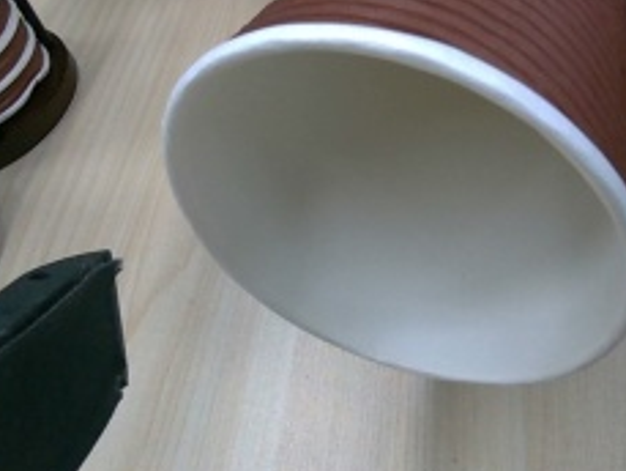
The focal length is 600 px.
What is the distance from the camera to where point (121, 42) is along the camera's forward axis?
1.128ft

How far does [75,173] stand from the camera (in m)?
0.29

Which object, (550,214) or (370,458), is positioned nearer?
(550,214)

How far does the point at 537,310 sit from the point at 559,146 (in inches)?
1.90

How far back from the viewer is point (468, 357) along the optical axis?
0.12m

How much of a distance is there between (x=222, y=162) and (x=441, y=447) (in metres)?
0.13

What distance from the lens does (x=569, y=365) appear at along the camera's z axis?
0.10 metres

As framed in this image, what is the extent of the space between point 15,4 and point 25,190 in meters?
0.10

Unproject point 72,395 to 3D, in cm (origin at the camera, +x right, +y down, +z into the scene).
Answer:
(-3.0, 2.0, 7.8)

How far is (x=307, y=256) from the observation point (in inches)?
4.97

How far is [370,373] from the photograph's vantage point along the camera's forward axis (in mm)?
208

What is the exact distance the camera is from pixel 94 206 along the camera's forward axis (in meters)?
0.28

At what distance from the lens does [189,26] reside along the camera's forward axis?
33.8 centimetres

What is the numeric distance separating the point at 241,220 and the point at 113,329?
1.46 inches

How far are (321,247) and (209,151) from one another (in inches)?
1.36

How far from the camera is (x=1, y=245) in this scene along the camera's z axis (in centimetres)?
28.1

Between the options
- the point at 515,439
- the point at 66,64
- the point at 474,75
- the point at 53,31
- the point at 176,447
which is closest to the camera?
the point at 474,75

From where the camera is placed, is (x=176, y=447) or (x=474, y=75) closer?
(x=474, y=75)

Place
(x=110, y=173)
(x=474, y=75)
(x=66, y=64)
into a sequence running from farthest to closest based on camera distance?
(x=66, y=64) → (x=110, y=173) → (x=474, y=75)

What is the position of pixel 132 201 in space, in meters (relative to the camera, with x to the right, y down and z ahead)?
(-0.081, -0.016, 0.277)

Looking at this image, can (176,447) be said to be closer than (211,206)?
No

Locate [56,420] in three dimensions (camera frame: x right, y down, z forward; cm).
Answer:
(-3.1, 2.2, 7.5)

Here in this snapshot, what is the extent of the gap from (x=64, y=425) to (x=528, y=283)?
0.08 m
